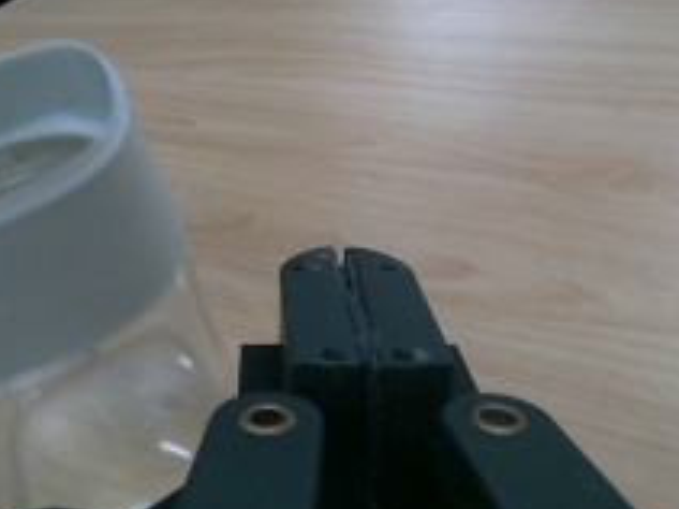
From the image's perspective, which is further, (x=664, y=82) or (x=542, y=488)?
(x=664, y=82)

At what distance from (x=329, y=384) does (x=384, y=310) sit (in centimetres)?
1.5

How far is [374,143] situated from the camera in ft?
0.987

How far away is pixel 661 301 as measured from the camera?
210 millimetres

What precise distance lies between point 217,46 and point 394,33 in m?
0.106

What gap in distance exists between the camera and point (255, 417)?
0.073 metres

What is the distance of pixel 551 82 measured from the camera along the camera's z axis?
31.2 centimetres

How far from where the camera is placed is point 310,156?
302 mm

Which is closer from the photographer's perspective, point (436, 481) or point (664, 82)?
point (436, 481)

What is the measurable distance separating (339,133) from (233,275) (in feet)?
0.308

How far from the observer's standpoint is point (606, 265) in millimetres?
225

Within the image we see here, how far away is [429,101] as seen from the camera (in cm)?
31.9

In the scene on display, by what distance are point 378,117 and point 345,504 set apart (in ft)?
0.829

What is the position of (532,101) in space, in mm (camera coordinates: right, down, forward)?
(80, -64, 303)

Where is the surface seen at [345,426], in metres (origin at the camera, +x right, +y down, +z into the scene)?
(0.001, 0.020, 0.081)

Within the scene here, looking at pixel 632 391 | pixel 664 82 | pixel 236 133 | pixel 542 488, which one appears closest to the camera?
pixel 542 488

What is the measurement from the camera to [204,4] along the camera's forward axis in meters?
0.466

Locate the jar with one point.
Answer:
(24, 307)
